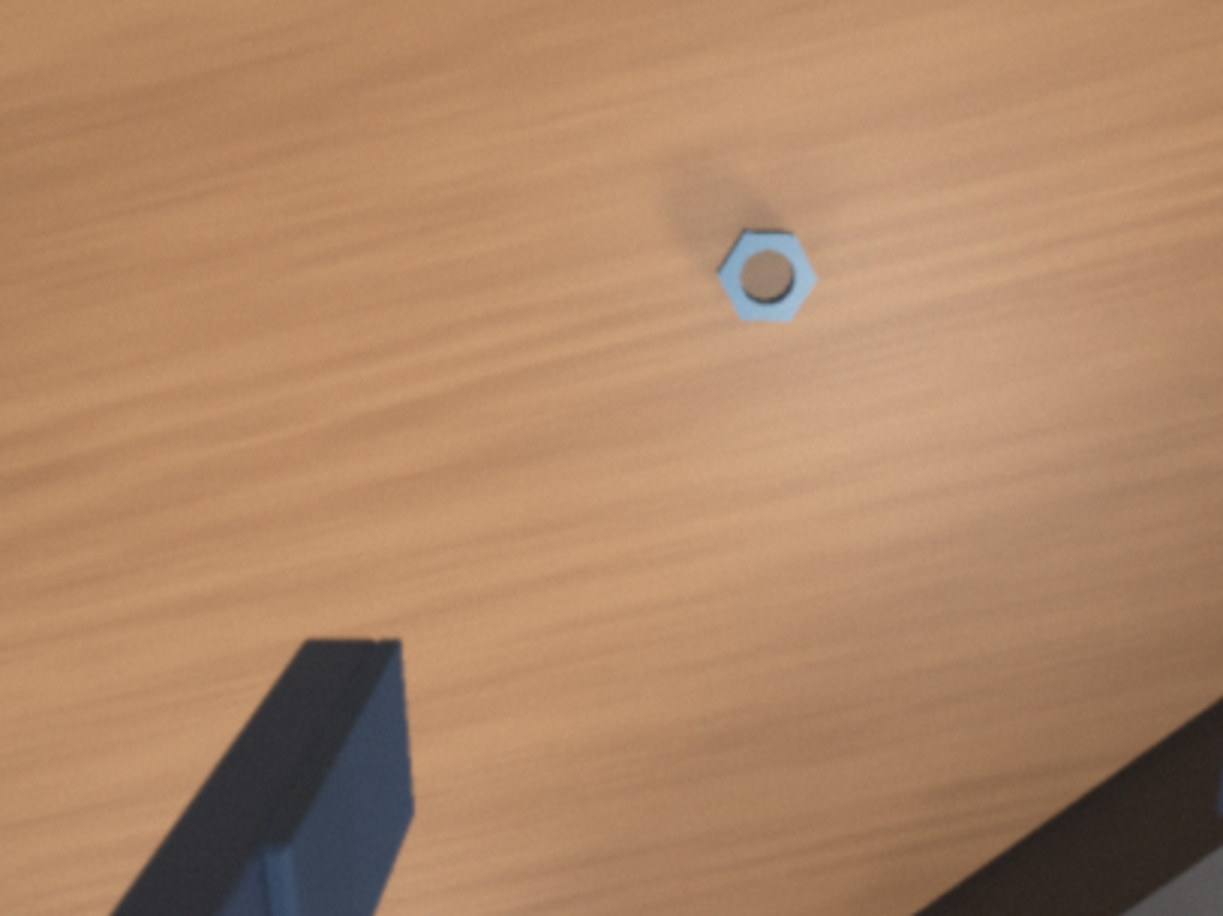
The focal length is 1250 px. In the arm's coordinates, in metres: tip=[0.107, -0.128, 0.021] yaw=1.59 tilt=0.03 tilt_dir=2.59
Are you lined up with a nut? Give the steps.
Nut: at (782, 301)
Spot straight below the gripper: (762, 450)
Gap right in the picture ≈ 0.002 m
Gap up in the picture ≈ 0.025 m
Picture right, in the arm's axes = (cos(yaw), sin(yaw)) = (cos(1.59), sin(1.59)) = (-0.019, 1.000)
Picture up, in the arm's axes = (-sin(yaw), cos(yaw)) = (-1.000, -0.019)
Move = gap right * picture right + gap up * picture up = 0.002 * (-0.019, 1.000) + 0.025 * (-1.000, -0.019) = (-0.025, 0.002) m
Goal = tip + move = (0.107, -0.128) + (-0.025, 0.002) = (0.082, -0.126) m
Length of the move = sqrt((-0.025)^2 + 0.002^2) = 0.025 m
Lined up (within 0.02 m)? 0.025 >= 0.02, so no
